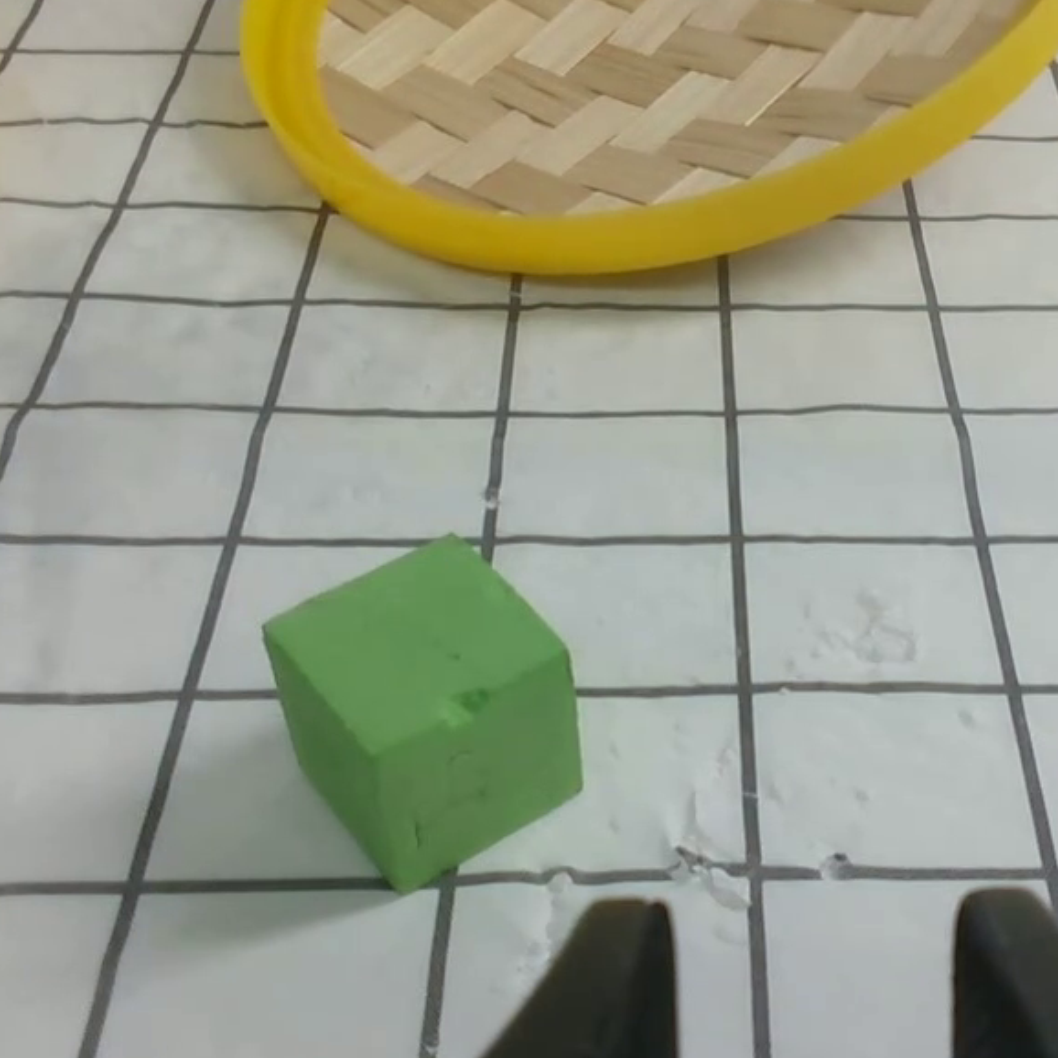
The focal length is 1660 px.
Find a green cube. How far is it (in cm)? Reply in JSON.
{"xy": [420, 661], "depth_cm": 24.6}
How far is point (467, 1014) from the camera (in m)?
0.244
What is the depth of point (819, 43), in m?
0.427
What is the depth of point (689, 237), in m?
0.370
